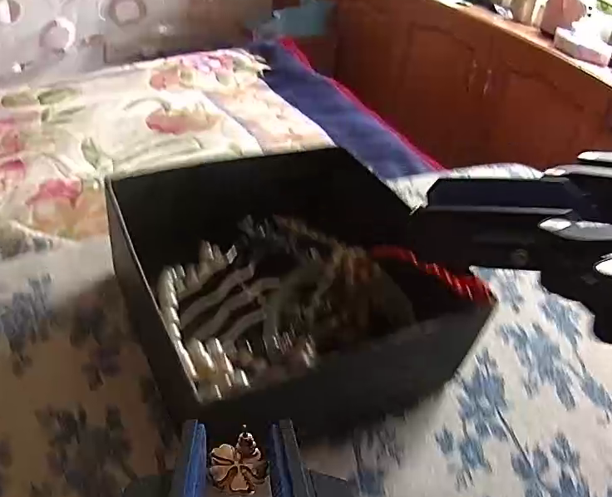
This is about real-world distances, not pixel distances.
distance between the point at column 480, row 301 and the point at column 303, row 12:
178 centimetres
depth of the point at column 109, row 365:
21 centimetres
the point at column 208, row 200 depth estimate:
25 centimetres
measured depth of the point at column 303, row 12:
174 centimetres
